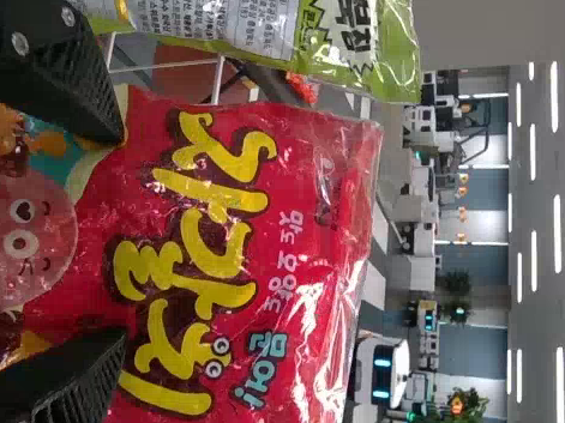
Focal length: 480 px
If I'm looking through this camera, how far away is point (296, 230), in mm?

164

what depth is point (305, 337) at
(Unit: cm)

16.4

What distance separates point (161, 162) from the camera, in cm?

17.2

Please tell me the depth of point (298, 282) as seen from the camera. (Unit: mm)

164

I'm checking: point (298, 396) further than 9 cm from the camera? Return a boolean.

true

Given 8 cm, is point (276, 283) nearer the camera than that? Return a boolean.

false

